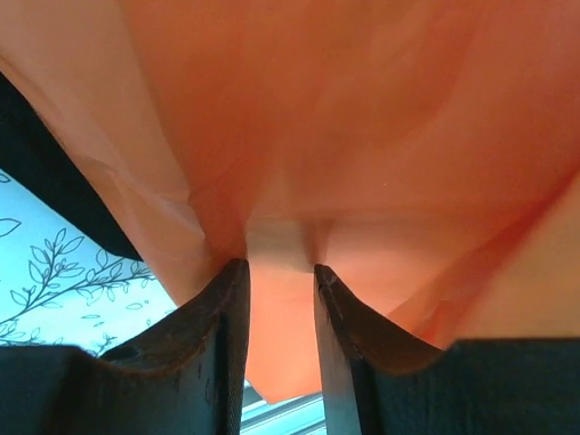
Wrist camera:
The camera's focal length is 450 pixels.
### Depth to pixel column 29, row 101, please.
approximately 10.4 centimetres

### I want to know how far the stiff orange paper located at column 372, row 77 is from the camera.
approximately 12.8 centimetres

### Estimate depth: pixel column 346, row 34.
approximately 12.1 centimetres

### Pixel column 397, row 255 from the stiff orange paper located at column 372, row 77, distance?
approximately 7.0 centimetres

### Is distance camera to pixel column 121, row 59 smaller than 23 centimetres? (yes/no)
yes

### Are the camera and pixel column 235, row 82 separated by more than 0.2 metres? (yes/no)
no

